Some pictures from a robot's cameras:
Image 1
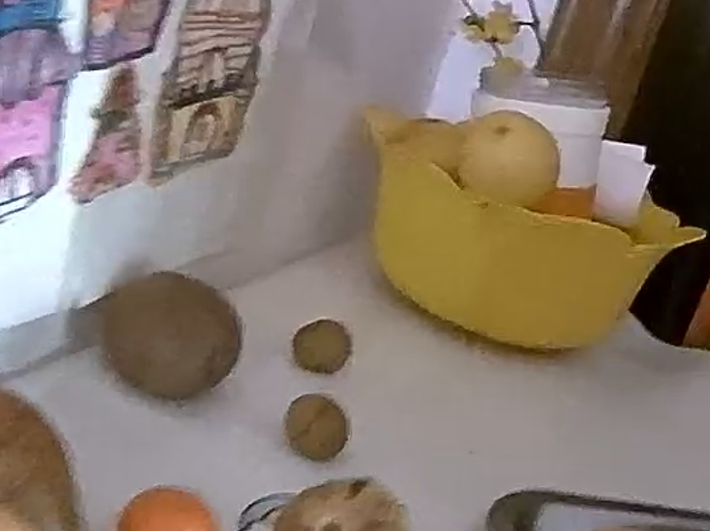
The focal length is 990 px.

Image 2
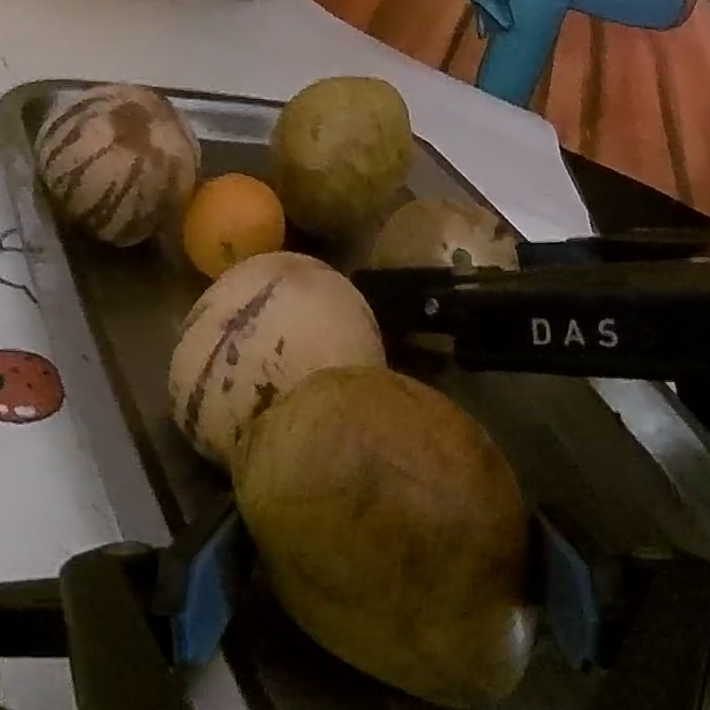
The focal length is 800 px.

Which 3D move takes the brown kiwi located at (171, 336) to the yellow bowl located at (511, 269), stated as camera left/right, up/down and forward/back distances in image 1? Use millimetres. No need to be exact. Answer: right: 153, up: 47 and forward: 142
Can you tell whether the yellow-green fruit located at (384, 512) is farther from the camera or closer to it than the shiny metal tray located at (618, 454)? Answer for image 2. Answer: closer
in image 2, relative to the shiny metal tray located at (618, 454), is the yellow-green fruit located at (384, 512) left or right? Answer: left
